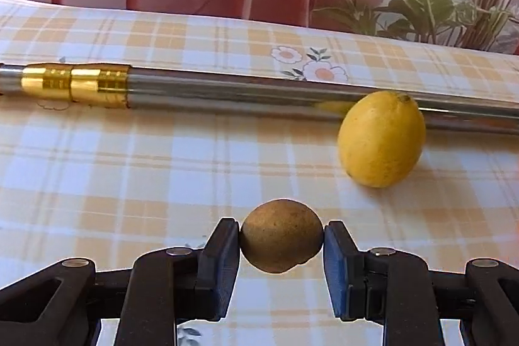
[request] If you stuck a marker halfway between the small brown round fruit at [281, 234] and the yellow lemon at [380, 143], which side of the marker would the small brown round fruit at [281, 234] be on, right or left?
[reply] Left.
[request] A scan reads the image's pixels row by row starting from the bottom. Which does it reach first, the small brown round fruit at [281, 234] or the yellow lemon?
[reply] The small brown round fruit.
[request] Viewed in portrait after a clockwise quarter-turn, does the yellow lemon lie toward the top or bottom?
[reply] Bottom.
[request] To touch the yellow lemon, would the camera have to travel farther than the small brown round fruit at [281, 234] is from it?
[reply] Yes.
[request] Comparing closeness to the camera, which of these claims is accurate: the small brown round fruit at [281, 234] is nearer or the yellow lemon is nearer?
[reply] The small brown round fruit is nearer.
